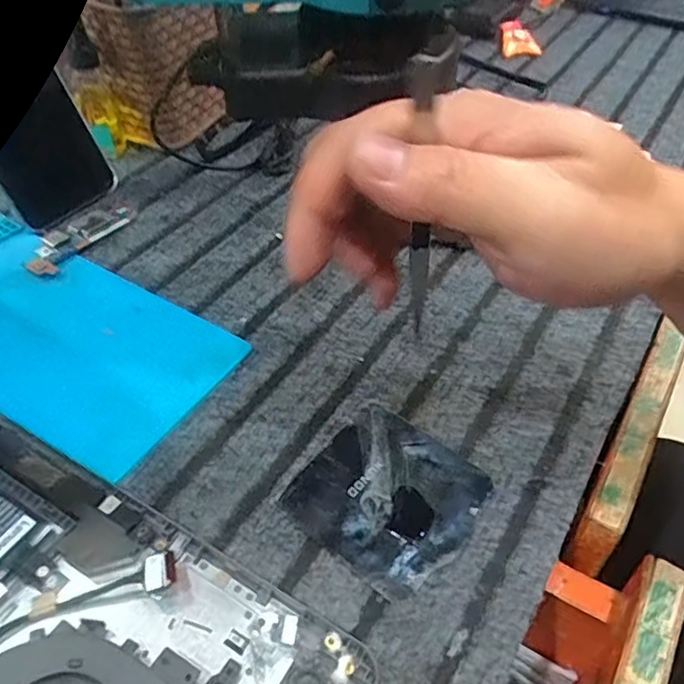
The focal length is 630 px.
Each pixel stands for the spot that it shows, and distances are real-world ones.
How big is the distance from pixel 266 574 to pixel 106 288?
207 mm

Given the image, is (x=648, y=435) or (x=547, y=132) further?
(x=648, y=435)

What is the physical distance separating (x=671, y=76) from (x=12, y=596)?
2.246 ft

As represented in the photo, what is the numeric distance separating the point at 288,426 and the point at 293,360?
46 mm

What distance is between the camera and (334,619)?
25.3 centimetres

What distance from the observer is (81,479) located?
28.4cm

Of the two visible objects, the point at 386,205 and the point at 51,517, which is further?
the point at 51,517

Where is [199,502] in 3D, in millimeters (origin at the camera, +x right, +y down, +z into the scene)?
(-65, 74, 289)

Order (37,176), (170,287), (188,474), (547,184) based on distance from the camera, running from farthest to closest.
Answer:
(37,176) → (170,287) → (188,474) → (547,184)

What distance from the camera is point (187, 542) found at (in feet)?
0.882

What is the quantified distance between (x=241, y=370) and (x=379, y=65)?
0.169 meters

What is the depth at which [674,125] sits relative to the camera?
1.793ft

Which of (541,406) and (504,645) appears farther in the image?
(541,406)

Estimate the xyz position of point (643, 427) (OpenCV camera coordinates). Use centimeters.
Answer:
(15.5, 4.4, 32.4)

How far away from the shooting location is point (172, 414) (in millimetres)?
322

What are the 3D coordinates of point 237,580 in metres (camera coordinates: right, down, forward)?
(-0.043, 0.098, 0.259)

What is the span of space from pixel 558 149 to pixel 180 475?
21.6cm

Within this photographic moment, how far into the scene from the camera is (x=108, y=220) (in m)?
0.428

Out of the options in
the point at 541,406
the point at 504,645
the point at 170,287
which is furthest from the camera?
the point at 170,287

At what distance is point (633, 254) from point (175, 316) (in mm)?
254

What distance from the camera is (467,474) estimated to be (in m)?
0.298

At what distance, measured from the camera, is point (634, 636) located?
25.4 cm

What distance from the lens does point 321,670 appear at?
235mm
